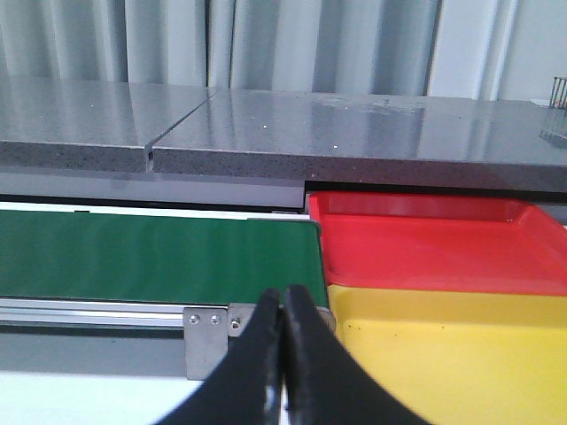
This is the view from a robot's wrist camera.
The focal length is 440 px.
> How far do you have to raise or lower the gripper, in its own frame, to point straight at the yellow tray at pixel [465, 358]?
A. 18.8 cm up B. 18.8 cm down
B.
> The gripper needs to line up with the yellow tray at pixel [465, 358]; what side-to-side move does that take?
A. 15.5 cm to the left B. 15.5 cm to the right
B.
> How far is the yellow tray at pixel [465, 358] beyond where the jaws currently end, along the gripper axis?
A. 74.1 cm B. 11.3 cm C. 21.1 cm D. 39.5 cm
C.
